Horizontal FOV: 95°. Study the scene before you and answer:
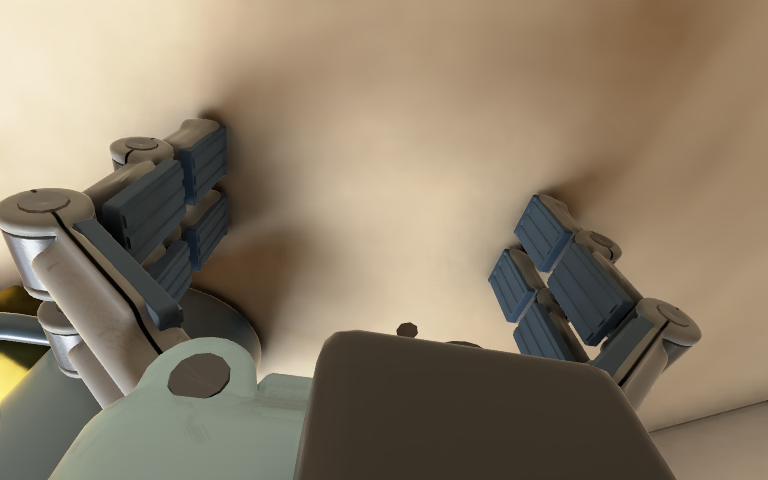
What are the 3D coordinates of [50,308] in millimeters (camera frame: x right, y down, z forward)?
(-78, 16, 83)

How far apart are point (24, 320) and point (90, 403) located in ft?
0.23

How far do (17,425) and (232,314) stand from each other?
0.254ft

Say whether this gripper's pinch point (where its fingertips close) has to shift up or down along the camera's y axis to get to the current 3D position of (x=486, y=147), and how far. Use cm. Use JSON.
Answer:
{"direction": "up", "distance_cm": 2.3}

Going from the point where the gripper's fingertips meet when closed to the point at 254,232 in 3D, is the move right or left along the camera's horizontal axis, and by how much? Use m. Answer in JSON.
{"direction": "left", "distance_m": 0.053}

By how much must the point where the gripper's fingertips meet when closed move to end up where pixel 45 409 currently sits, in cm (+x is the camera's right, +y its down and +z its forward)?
(-10.4, 6.5, -3.7)

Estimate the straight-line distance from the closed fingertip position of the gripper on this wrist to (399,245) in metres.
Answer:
0.02

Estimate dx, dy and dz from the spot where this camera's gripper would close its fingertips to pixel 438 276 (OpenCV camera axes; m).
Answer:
(0.029, 0.029, 0.021)

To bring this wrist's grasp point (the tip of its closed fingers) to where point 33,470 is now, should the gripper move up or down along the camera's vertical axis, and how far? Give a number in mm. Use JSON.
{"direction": "down", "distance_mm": 75}

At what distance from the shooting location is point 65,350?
0.279ft

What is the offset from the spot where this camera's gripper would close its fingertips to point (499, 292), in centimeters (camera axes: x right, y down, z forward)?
(5.4, 3.5, 0.7)

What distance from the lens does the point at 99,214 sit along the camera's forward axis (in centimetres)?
8.3

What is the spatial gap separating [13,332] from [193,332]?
0.237 feet

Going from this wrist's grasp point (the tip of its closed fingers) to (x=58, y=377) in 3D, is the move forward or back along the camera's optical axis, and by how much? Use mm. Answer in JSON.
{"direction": "back", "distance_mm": 27}

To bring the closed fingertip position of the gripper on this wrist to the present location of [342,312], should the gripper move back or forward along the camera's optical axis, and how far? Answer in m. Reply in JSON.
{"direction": "forward", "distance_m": 0.033}

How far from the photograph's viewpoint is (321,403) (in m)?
0.03

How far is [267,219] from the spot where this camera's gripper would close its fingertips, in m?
0.05

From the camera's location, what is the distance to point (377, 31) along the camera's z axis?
112 millimetres

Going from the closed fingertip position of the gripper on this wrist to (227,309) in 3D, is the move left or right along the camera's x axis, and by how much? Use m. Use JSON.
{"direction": "left", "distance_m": 0.072}

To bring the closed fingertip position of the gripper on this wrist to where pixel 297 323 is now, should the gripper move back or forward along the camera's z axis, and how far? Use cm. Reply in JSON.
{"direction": "forward", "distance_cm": 3.7}
